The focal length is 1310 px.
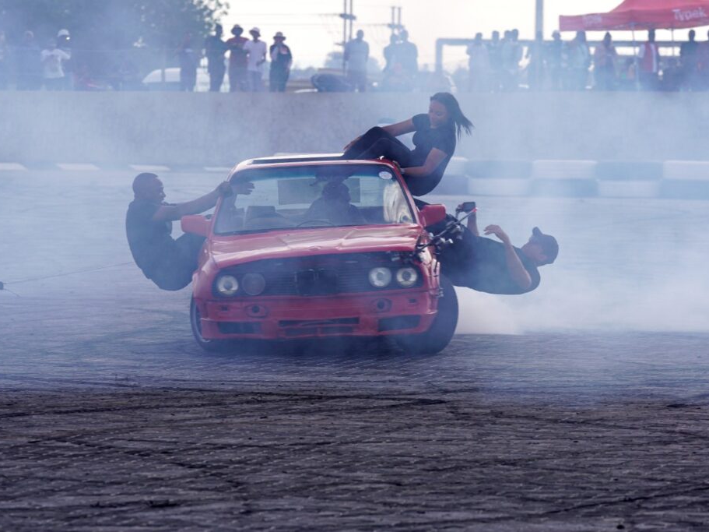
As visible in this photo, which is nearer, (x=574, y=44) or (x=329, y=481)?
(x=329, y=481)

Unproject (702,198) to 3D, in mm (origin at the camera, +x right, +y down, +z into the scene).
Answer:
(5664, -1102, 21302)

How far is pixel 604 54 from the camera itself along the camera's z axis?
84.9 feet

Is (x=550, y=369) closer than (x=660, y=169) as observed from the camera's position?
Yes

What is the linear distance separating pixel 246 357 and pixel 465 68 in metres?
26.0

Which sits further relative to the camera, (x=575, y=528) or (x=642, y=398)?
(x=642, y=398)

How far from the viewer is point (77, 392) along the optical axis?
22.4ft

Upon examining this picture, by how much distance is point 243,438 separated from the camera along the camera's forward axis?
5.76m

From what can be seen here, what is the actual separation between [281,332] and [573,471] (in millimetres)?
2860

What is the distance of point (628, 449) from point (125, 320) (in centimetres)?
501

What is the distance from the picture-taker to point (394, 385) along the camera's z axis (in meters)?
7.03

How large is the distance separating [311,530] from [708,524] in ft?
4.47

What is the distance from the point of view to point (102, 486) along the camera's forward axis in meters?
5.00

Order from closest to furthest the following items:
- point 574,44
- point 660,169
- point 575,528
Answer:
point 575,528 → point 660,169 → point 574,44

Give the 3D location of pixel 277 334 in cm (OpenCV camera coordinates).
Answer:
(-45, 40, 771)

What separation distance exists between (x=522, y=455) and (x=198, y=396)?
1.96 m

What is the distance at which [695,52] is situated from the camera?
988 inches

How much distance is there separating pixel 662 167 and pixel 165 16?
3554cm

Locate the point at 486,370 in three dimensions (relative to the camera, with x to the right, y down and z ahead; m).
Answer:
(0.76, 0.60, 7.50)

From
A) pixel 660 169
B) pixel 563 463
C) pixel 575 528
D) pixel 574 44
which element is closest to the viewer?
pixel 575 528

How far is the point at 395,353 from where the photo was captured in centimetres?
814

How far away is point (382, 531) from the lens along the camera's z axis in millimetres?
4417

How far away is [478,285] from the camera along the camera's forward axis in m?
9.16
